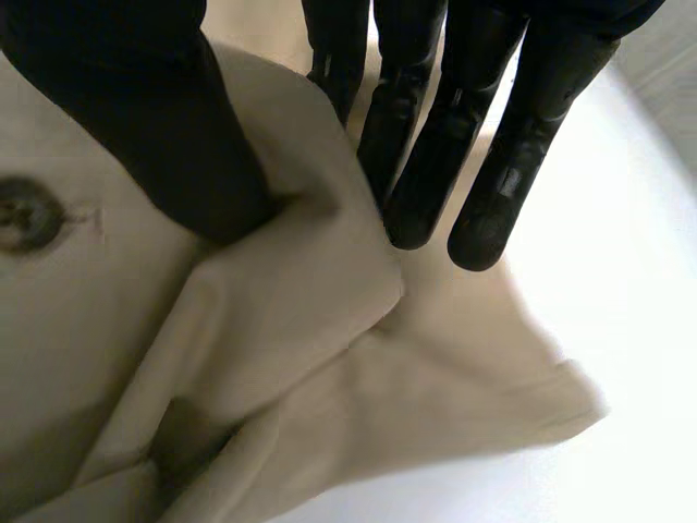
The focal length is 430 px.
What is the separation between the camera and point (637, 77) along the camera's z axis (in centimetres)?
60.2

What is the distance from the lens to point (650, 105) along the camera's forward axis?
0.56m

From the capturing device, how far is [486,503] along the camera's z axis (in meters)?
0.18

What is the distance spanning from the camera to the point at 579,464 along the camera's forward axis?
8.50 inches

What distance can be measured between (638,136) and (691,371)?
30.9cm

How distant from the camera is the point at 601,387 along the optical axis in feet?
0.83

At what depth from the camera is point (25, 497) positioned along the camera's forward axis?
114mm

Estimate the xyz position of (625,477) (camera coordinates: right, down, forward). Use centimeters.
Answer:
(15.0, 11.8, 22.7)

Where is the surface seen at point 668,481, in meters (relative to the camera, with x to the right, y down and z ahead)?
(0.183, 0.126, 0.241)

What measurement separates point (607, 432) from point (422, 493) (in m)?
0.13

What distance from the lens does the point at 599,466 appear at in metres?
0.22

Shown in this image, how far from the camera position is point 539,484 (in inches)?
7.86

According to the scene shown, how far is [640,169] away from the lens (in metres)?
0.45

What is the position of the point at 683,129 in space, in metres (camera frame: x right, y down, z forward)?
(0.461, -0.175, 0.578)
